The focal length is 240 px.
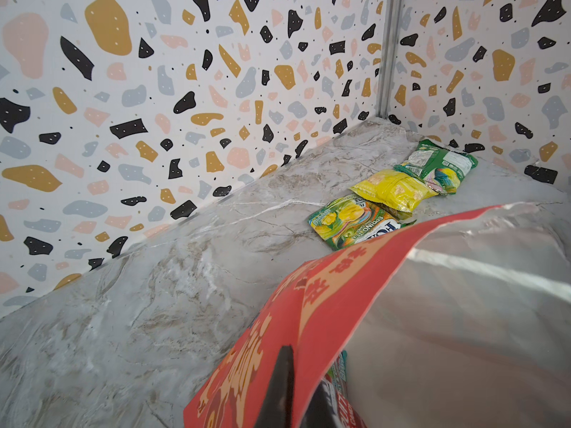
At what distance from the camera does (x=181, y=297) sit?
419 millimetres

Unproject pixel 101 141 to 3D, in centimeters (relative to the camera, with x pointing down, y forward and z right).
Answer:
(-11.7, 44.2, -31.9)

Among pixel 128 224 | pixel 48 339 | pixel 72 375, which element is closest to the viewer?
pixel 72 375

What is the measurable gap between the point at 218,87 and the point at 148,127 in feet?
0.502

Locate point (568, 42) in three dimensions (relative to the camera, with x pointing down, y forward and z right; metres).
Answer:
(-0.290, 0.412, 0.510)

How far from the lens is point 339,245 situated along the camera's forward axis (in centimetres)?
41.9

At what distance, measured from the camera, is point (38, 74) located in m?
0.367

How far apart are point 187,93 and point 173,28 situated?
92 mm

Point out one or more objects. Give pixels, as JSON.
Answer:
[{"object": "paper bag", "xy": [331, 296]}]

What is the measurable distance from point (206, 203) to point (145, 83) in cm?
25.9

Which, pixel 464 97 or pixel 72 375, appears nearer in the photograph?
pixel 72 375

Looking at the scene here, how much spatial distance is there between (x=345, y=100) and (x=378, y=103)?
155mm

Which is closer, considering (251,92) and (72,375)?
(72,375)

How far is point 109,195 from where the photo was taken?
0.490 meters

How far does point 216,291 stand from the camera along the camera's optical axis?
0.417m

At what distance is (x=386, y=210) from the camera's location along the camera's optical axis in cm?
45.5

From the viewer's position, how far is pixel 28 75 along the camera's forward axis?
1.191 feet

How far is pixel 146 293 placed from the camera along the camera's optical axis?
17.21 inches
